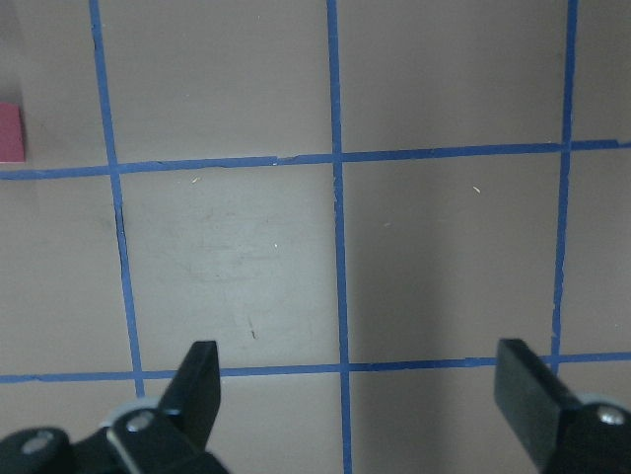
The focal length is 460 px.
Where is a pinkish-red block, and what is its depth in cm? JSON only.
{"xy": [9, 134], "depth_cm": 46.8}
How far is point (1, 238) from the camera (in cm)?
50.7
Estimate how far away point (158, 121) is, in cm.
48.3
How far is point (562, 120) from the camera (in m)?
0.476
